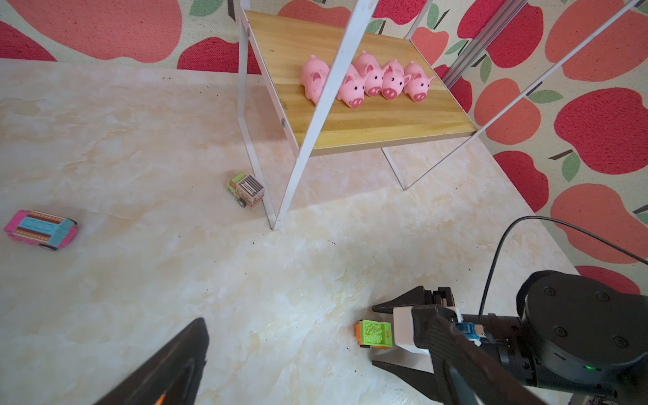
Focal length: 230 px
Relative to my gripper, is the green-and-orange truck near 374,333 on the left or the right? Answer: Right.
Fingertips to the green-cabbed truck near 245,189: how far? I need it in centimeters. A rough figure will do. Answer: 24 centimeters.
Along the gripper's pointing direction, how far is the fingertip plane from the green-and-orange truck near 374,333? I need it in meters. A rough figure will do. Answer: 0.12 meters.
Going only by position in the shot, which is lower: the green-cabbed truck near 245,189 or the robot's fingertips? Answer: The robot's fingertips.
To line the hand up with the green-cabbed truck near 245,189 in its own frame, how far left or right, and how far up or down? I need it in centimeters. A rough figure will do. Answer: Left: 10 centimeters, down: 4 centimeters.
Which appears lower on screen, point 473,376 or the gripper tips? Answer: Point 473,376.
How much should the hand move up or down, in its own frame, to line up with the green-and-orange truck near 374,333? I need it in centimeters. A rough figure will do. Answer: Down: 18 centimeters.
